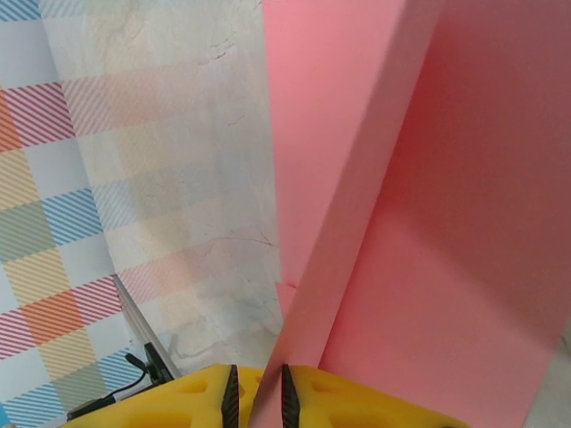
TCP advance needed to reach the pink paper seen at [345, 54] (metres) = 0.05
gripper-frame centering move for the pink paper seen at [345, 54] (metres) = right 0.02, then up 0.07
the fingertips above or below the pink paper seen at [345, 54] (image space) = below
